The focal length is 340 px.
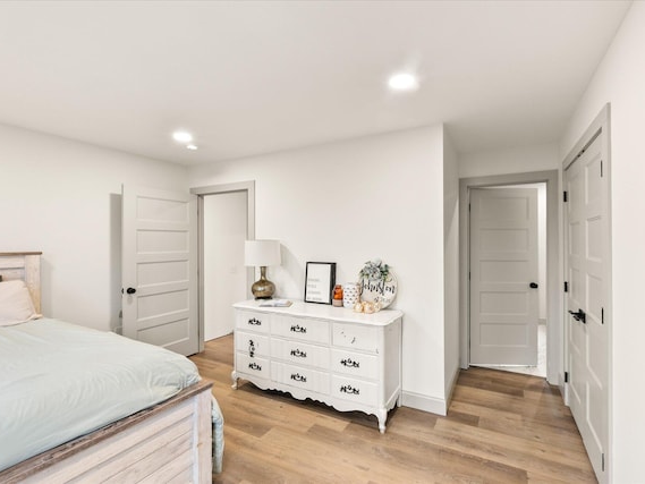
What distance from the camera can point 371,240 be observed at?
3.10 metres

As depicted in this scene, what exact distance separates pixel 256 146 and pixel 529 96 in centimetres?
247

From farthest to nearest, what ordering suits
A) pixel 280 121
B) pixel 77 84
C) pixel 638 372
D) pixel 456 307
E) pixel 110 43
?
pixel 456 307 → pixel 280 121 → pixel 77 84 → pixel 110 43 → pixel 638 372

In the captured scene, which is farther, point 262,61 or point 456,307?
point 456,307

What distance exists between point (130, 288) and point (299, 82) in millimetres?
2828

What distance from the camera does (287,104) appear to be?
245cm

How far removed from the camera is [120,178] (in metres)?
3.77

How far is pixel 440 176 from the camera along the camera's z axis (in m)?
2.77

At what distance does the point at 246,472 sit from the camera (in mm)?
2103

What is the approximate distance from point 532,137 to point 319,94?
2139 mm

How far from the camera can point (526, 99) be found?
2282mm

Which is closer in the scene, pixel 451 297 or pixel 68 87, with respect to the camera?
pixel 68 87

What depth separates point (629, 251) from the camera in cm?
141

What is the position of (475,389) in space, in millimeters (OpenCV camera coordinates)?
(1500, 1439, 3223)

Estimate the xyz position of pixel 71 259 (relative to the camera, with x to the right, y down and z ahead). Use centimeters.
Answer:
(-244, 17, 337)

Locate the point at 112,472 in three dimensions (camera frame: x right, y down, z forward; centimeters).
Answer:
(-92, 102, 152)

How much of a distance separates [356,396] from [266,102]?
2.32 meters

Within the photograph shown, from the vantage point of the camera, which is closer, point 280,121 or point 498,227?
point 280,121

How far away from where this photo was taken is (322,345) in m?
2.81

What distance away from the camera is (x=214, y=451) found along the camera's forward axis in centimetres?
204

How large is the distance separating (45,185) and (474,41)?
3.67 metres

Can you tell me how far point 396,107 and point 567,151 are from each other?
155 cm

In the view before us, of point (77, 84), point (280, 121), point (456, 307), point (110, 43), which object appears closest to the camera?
point (110, 43)
